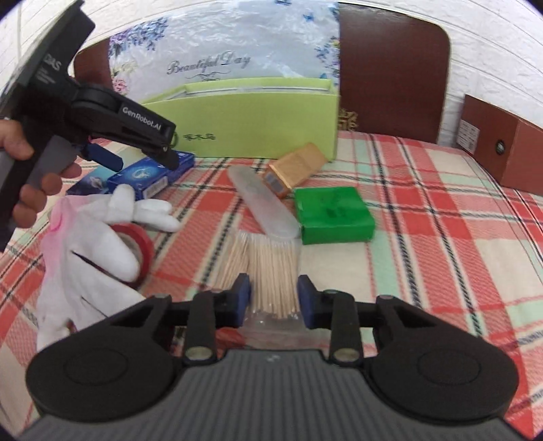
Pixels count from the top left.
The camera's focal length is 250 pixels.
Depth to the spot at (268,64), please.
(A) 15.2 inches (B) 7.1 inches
A

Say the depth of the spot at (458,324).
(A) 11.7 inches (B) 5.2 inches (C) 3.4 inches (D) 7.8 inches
B

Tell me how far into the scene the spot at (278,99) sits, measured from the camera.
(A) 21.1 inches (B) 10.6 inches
B

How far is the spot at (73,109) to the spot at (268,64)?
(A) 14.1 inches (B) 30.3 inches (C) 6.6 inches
A

